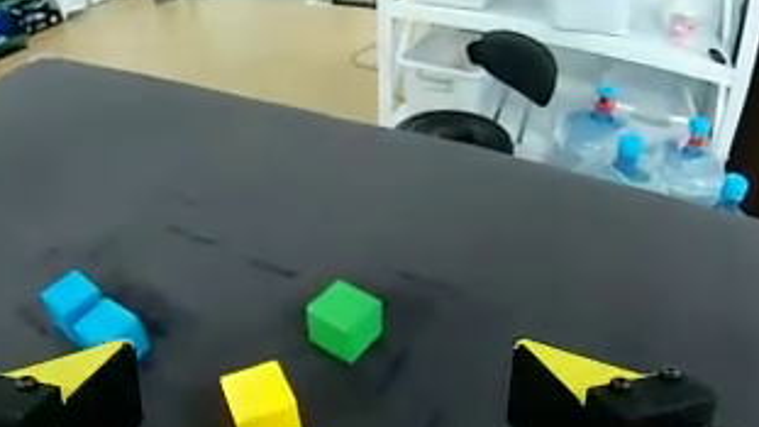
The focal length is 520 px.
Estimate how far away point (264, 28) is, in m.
3.222
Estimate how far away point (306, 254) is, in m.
0.354
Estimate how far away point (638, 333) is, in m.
0.273
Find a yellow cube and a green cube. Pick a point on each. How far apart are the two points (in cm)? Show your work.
Yellow cube: pixel (259, 394), depth ≈ 22.5 cm
Green cube: pixel (345, 313), depth ≈ 26.9 cm
Offset in the image plane ≈ 5.0 cm
Depth offset = 26.9 − 22.5 = 4.4 cm
Total distance = √(offset in the image plane² + depth offset²) = √(5.0² + 4.4²) = 6.7 cm
